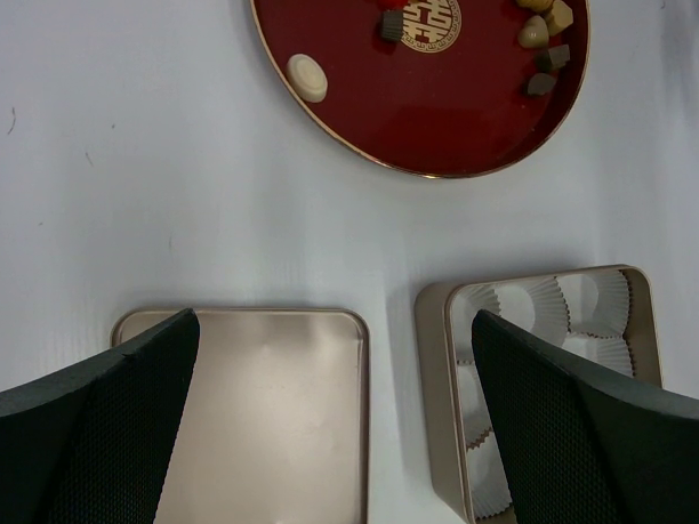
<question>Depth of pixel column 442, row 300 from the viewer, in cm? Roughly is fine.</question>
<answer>About 33 centimetres.</answer>
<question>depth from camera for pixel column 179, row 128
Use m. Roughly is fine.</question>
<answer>Approximately 0.33 metres.</answer>
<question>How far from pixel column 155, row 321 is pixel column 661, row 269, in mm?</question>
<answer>About 461 millimetres, straight-line.</answer>
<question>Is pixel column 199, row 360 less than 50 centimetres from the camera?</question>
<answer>Yes</answer>
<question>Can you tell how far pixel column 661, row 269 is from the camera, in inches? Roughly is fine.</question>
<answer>The camera is 17 inches from pixel column 661, row 269.</answer>
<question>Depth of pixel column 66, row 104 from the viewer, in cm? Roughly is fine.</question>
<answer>Pixel column 66, row 104 sits about 31 centimetres away.</answer>
